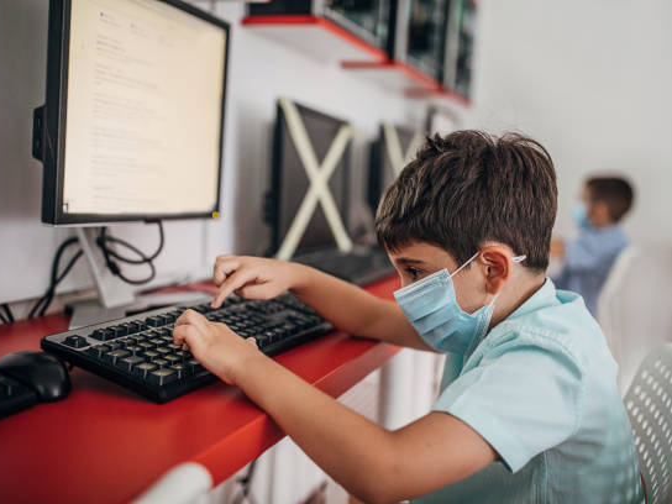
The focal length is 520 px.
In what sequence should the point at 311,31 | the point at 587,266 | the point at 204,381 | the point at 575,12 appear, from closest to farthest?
1. the point at 204,381
2. the point at 311,31
3. the point at 587,266
4. the point at 575,12

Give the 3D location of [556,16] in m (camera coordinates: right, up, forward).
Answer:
(1.27, 1.36, 3.01)

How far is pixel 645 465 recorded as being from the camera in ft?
2.35

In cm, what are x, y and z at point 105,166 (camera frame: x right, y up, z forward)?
(-32, 12, 75)

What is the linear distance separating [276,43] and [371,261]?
1.99 feet

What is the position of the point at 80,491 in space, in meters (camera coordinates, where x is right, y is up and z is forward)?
(-0.18, -0.17, 0.37)

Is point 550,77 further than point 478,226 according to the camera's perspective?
Yes

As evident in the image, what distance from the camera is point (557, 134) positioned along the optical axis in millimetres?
3061

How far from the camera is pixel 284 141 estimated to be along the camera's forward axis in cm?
118

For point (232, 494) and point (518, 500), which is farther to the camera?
point (232, 494)

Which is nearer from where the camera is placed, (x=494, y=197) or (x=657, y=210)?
(x=494, y=197)

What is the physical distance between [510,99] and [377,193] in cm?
166

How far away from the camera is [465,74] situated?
7.65 ft

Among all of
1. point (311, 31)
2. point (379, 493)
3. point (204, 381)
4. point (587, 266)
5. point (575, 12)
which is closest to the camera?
point (379, 493)

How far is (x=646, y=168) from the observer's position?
9.47ft

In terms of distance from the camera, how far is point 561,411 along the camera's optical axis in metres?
0.51

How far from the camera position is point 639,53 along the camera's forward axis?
9.39 feet

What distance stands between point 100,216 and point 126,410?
0.35 m

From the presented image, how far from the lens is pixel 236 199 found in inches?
49.7

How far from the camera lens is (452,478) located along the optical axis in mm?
466

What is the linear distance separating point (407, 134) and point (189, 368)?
155cm

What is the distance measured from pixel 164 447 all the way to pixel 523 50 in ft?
10.7

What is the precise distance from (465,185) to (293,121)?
25.7 inches
